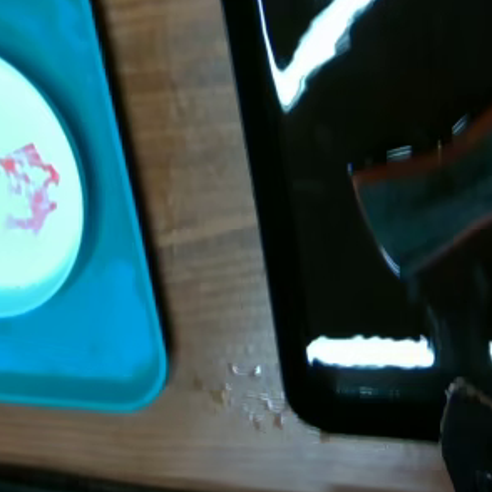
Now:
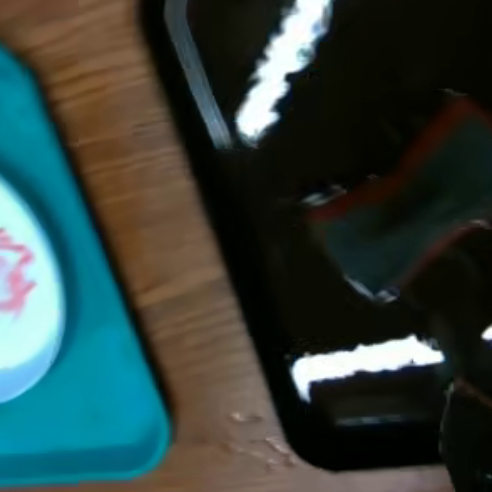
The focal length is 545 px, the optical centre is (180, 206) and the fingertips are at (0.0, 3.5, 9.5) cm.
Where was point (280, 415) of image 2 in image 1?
[283, 374]
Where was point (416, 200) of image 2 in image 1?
[465, 175]
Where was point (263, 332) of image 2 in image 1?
[281, 289]
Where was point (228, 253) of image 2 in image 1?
[260, 204]
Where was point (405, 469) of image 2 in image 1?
[396, 443]
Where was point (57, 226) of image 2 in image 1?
[89, 153]
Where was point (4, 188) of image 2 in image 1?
[42, 104]
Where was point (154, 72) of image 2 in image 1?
[219, 7]
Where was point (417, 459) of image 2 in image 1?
[411, 435]
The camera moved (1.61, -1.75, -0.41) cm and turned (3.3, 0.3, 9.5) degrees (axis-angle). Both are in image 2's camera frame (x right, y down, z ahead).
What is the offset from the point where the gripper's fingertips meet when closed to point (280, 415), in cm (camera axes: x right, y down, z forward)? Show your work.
Match in image 1: (283, 374)
Lens distortion: small
Without the rotation = (283, 374) rotated by (-3.3, -0.3, -9.5) degrees = (311, 389)
Parallax in x = 311 − 280 = 31 px
Pixels from centre = 311 − 180 = 131 px
Depth = (focal length × move right − pixels from centre × move ahead) / parallax = (545 × 1.61 − 131 × (-0.41)) / 31 = (877.45 − (-53.71)) / 31 = 931.16 / 31 = 30.0 cm
Right of the camera = (x − centre x) × depth / focal length = (280 − 180) × 30.0 / 545 = 5.5 cm
Down from the camera = (y − centre y) × depth / focal length = (415 − 206) × 30.0 / 545 = 11.5 cm
Offset = (right, down, depth) − fingertips = (5.5, 11.5, 30.0) − (0.0, 3.5, 9.5) = (5.5, 8.0, 20.5) cm
Is that point where the fingertips would close? no
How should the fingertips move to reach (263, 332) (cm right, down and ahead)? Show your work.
Match in image 1: (281, 289)
Lens distortion: small
Without the rotation = (281, 289) rotated by (-3.3, -0.3, -9.5) degrees = (294, 303)
Parallax in x = 294 − 263 = 31 px
Pixels from centre = 294 − 180 = 114 px
Depth = (focal length × move right − pixels from centre × move ahead) / parallax = (545 × 1.61 − 114 × (-0.41)) / 31 = (877.45 − (-46.74)) / 31 = 924.19 / 31 = 29.8 cm
Right of the camera = (x − centre x) × depth / focal length = (263 − 180) × 29.8 / 545 = 4.5 cm
Down from the camera = (y − centre y) × depth / focal length = (332 − 206) × 29.8 / 545 = 6.9 cm
Offset = (right, down, depth) − fingertips = (4.5, 6.9, 29.8) − (0.0, 3.5, 9.5) = (4.5, 3.4, 20.3) cm
Is that point where the fingertips would close? no
